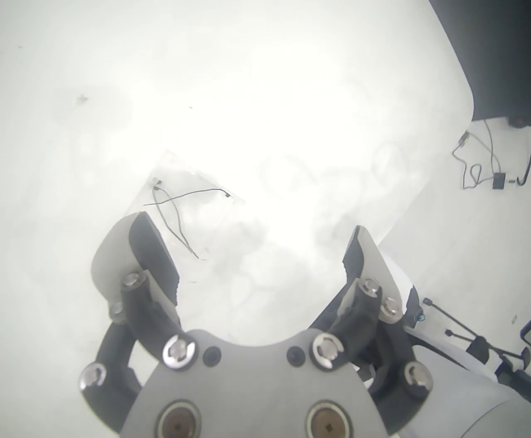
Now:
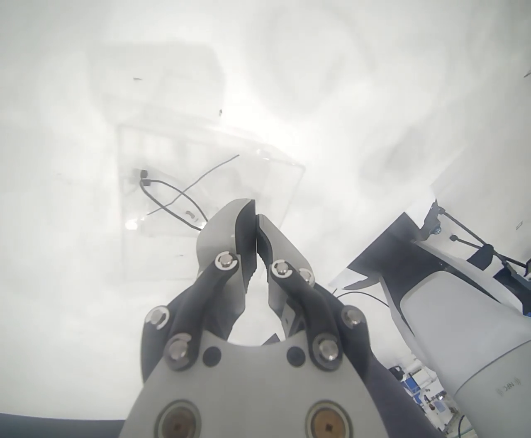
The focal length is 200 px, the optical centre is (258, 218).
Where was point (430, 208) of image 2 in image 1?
[409, 293]
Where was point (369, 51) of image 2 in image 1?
[312, 176]
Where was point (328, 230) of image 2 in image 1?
[298, 280]
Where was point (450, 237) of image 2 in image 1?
[445, 332]
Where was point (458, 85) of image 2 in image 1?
[371, 192]
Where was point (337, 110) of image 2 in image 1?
[296, 203]
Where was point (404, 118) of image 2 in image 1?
[338, 209]
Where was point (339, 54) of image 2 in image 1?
[296, 177]
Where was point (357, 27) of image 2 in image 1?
[304, 165]
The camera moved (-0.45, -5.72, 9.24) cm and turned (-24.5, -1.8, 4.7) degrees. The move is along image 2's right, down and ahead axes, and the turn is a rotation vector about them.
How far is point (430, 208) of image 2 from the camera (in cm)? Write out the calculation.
Match in image 1: (409, 293)
Lens distortion: too large to triangulate
Depth ≈ 82.0 cm
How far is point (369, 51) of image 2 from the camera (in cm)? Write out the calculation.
Match in image 1: (312, 176)
Lens distortion: too large to triangulate
Depth ≈ 13.0 cm
